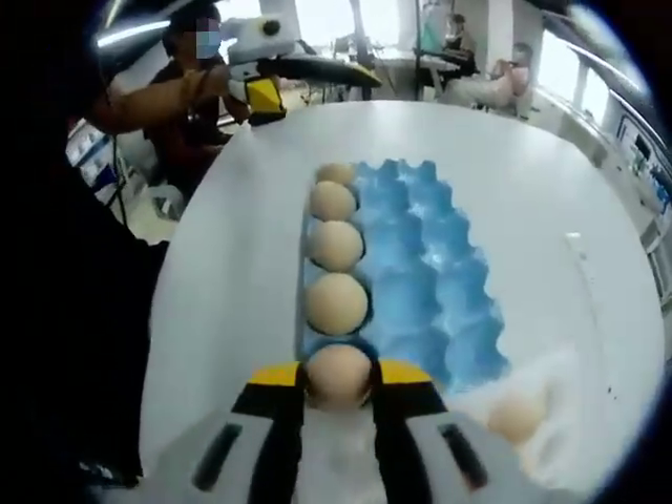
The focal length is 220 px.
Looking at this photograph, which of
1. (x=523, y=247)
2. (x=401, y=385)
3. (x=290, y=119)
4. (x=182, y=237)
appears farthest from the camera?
(x=290, y=119)

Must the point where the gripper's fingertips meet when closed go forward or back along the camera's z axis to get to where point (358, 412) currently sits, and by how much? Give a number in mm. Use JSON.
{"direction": "back", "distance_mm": 20}

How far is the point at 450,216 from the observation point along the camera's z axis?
18.3 centimetres

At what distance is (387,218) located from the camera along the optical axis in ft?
0.615

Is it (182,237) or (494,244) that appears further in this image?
(182,237)

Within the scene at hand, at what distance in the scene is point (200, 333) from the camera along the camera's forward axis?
0.173 meters

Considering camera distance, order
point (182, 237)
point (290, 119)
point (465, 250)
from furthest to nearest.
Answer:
point (290, 119) > point (182, 237) > point (465, 250)

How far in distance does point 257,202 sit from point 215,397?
0.228 meters

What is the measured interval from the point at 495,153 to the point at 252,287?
43.4cm

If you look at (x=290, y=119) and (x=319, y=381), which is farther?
(x=290, y=119)

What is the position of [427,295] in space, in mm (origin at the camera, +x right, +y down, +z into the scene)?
(64, 27, 148)

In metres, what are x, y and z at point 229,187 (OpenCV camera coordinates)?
(-0.167, -0.108, 0.294)

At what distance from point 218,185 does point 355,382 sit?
0.342m

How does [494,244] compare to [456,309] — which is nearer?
[456,309]

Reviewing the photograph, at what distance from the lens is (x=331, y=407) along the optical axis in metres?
0.090

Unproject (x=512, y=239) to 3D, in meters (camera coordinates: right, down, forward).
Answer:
(0.199, -0.021, 0.195)

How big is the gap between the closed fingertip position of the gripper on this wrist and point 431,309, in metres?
0.058

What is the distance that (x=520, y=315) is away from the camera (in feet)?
0.492

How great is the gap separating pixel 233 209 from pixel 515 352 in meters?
0.351

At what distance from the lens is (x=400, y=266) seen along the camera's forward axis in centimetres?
16.2

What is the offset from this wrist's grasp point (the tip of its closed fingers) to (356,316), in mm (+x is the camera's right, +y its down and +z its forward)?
(-1, -20, 3)

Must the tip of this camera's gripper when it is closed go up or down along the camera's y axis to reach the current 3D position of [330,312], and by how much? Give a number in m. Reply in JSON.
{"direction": "up", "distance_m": 0.023}

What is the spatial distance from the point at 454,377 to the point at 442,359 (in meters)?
0.015

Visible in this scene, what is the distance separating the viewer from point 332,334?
13.2 cm

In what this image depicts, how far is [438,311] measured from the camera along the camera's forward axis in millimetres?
136

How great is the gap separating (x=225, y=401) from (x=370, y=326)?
0.138m

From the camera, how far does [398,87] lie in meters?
1.624
